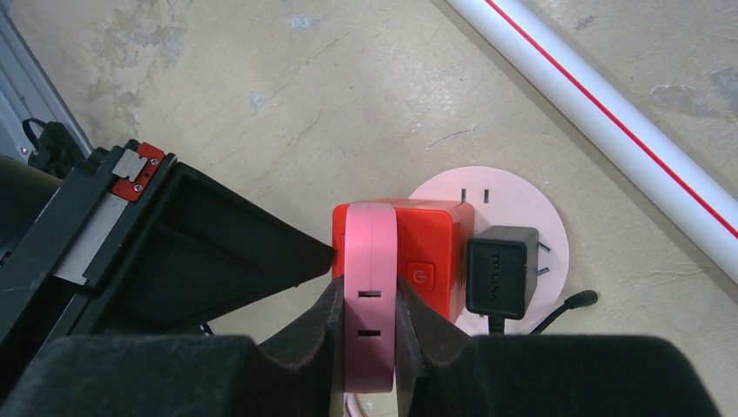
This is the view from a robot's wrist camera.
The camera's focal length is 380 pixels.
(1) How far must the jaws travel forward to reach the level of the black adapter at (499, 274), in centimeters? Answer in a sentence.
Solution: Along where the gripper points, the separation between its tips and the black adapter at (499, 274) is 0.9 cm.
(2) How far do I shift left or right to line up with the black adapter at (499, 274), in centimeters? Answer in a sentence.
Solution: The TCP must translate sideways to align with the black adapter at (499, 274), by 5.5 cm to the right.
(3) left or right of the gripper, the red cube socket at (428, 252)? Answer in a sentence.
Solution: Relative to the gripper, the red cube socket at (428, 252) is on the right.
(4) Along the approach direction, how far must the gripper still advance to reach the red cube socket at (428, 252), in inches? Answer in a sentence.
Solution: In the pointing direction, the distance still to close between the jaws and the red cube socket at (428, 252) is 0.5 in.
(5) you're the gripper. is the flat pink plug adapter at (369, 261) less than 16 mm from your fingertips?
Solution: No.
